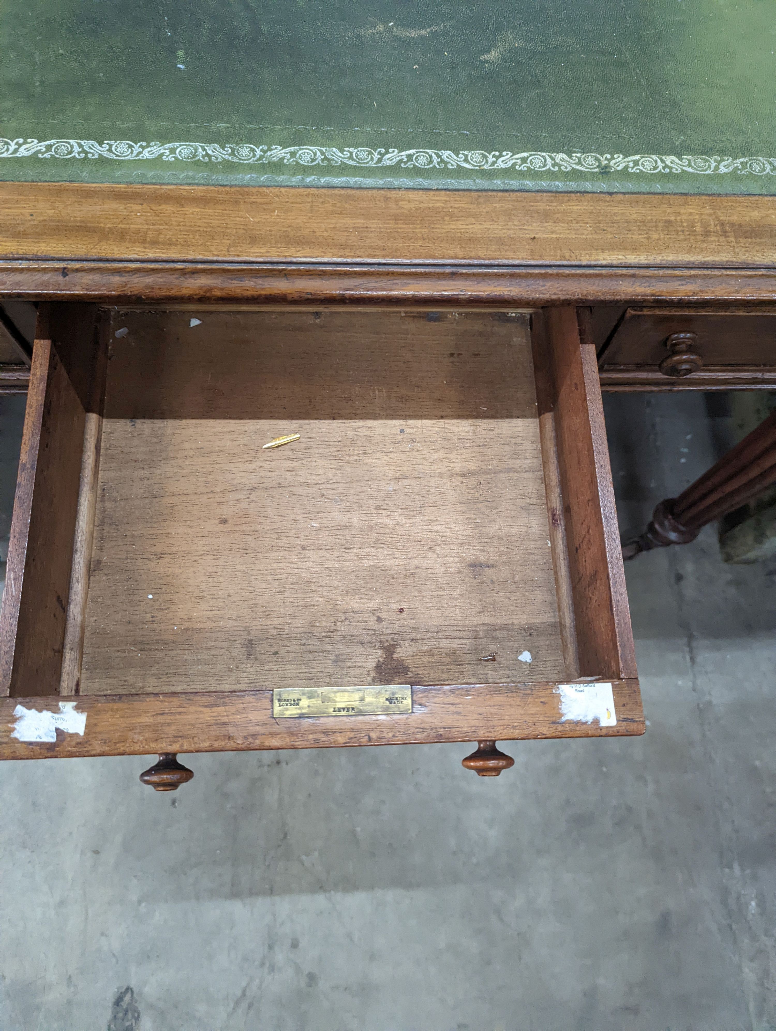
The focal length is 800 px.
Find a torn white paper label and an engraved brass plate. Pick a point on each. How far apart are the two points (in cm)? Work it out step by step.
Torn white paper label: at (47, 723), depth ~ 58.3 cm
Engraved brass plate: at (342, 701), depth ~ 60.9 cm
Difference across the image ~ 21.2 cm
Depth difference = 60.9 - 58.3 = 2.6 cm
Distance = sqrt(difference across the image**2 + depth difference**2) = sqrt(21.2**2 + 2.6**2) = 21.4 cm
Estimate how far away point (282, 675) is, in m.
0.724
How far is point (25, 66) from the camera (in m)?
0.726
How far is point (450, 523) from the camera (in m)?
0.781
